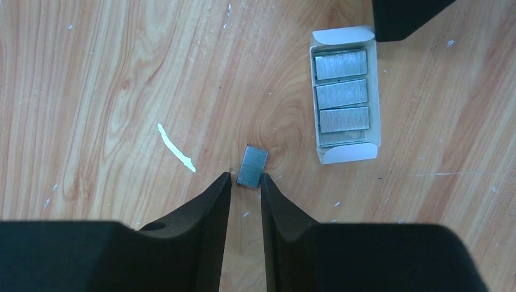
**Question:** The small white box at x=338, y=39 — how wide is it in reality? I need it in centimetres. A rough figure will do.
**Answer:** 3 cm.

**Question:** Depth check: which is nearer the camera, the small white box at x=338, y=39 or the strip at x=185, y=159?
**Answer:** The small white box.

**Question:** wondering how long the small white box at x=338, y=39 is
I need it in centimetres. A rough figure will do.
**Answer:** 7 cm.

